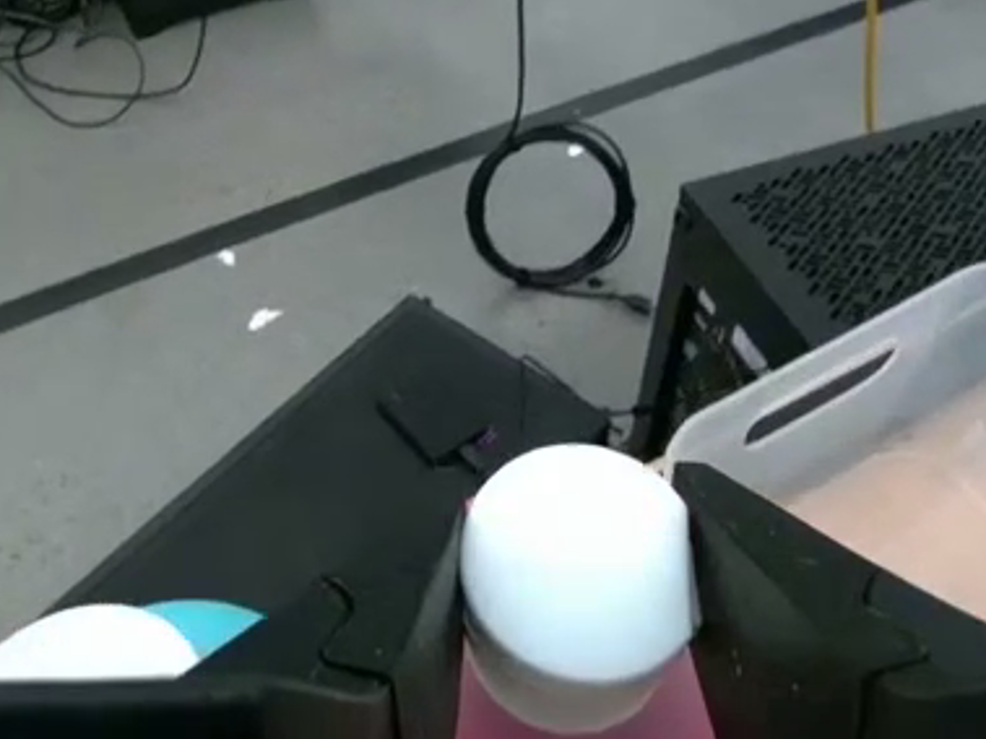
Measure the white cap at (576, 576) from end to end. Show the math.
Physical span ≈ 3.2 cm
Edges: (566, 445), (588, 730)
Span in pixels = √((588 - 566)² + (730 - 445)²) = 286 px
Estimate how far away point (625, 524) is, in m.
0.087
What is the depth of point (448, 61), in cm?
195.4
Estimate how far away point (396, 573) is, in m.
0.075
